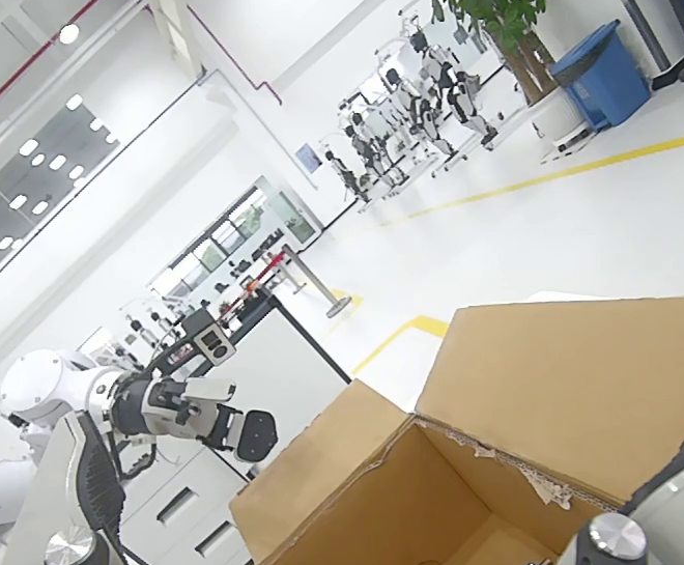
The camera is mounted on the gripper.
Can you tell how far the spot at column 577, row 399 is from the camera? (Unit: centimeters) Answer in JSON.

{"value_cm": 32}

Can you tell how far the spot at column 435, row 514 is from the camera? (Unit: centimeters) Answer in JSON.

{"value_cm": 50}

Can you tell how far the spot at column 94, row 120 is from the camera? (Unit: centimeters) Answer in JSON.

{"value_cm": 599}

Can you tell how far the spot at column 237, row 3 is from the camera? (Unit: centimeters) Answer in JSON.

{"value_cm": 614}

